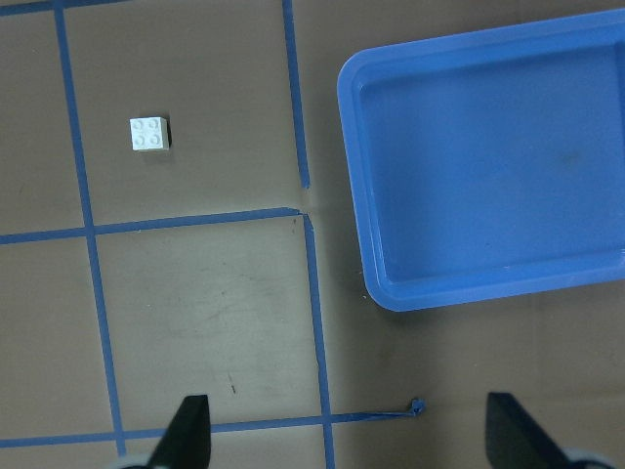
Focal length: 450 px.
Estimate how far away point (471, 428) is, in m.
0.514
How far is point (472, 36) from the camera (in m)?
0.434
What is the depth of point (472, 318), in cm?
50.0
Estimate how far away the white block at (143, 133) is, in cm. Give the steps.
True span ≈ 3.7 cm
Opposite edges: (131, 135), (167, 132)
Span in the image = √((167 - 131)² + (135 - 132)²) = 36 px
Distance = focal length · true span / span in the image = 450 · 3.7 / 36 = 46.2 cm
